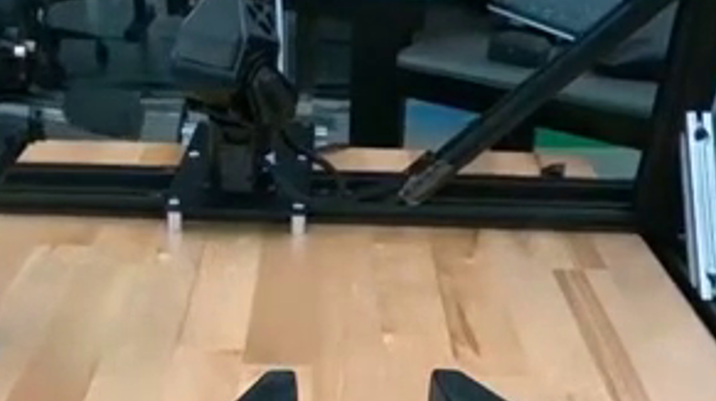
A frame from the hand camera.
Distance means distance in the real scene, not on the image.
straight-line distance the spot at pixel (x=675, y=225) to the spot at pixel (x=40, y=114) = 0.517 meters
which farther the spot at pixel (x=490, y=321) vs the spot at pixel (x=668, y=185) = The spot at pixel (x=668, y=185)
extra depth of the spot at pixel (x=429, y=65) over the spot at pixel (x=40, y=114) = 0.498 meters
camera-to-spot at pixel (x=675, y=225) distance = 0.697 meters
distance between the spot at pixel (x=490, y=321) and the spot at pixel (x=429, y=65) = 0.446 meters
